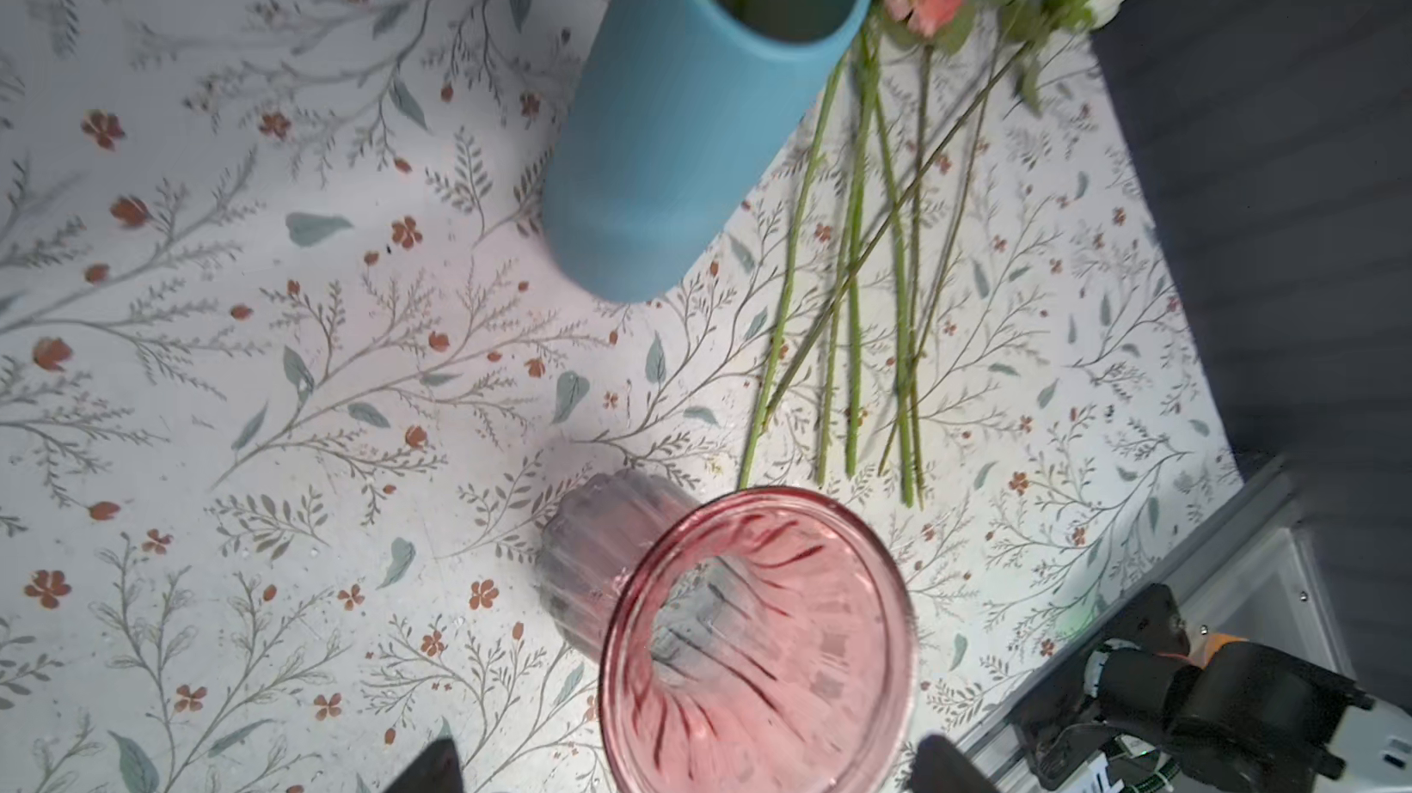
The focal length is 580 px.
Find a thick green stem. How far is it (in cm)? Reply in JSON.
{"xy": [814, 157], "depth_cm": 40.6}
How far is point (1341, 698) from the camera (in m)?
0.351
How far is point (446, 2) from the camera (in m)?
0.345
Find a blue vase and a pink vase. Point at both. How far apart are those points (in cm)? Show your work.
Blue vase: pixel (699, 86), depth ≈ 18.3 cm
Pink vase: pixel (768, 777), depth ≈ 17.9 cm
Gap in the image plane ≈ 20.4 cm
Depth gap = 18.3 − 17.9 = 0.4 cm
Total distance = √(gap in the image plane² + depth gap²) = √(20.4² + 0.4²) = 20.4 cm
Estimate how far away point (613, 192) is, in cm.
25.4
